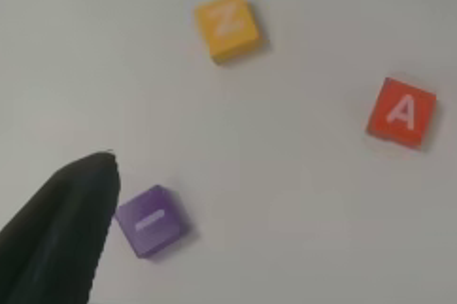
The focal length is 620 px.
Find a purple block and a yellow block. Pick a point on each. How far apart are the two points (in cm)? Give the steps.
Purple block: at (146, 216), depth ≈ 33.1 cm
Yellow block: at (221, 17), depth ≈ 34.1 cm
Offset in the image plane ≈ 11.7 cm
Depth offset = 34.1 - 33.1 = 1.0 cm
Straight-line distance = sqrt(offset in the image plane^2 + depth offset^2) = sqrt(11.7^2 + 1.0^2) = 11.7 cm
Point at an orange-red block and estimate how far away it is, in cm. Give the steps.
Pixel: (403, 114)
Edge pixels: (377, 104), (430, 124)
Apparent size = sqrt((430 - 377)^2 + (124 - 104)^2) = 57 px
Physical size ≈ 3.1 cm
Distance from the camera = focal length * physical size / apparent size = 620 * 3.1 / 57 = 33.7 cm
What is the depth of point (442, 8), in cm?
35.5
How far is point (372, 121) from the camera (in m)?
0.335
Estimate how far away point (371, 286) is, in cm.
33.9
